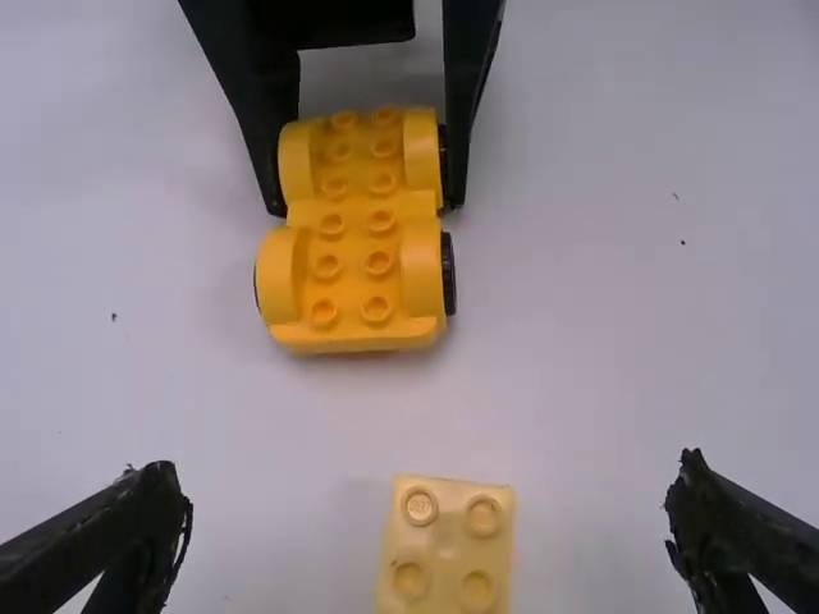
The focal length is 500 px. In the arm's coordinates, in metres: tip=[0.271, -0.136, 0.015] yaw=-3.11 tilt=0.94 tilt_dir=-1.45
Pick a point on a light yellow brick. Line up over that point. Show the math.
Light yellow brick: at (448, 544)
Where the gripper would land: (441, 512)
Gap right in the image: about 0.002 m
Gap up in the image: about -0.008 m
Image right, in the arm's axes = (cos(yaw), sin(yaw)) = (cos(-3.11), sin(-3.11)) = (-1.000, -0.032)
Image up, in the arm's axes = (-sin(yaw), cos(yaw)) = (0.032, -1.000)
Move = gap right * image right + gap up * image up = 0.002 * (-1.000, -0.032) + (-0.008) * (0.032, -1.000) = (-0.002, 0.008) m
New position = tip + move = (0.271, -0.136) + (-0.002, 0.008) = (0.269, -0.128) m
Length of the move = sqrt((-0.002)^2 + 0.008^2) = 0.008 m
Lined up already (within 0.02 m)? 0.008 < 0.02, so yes
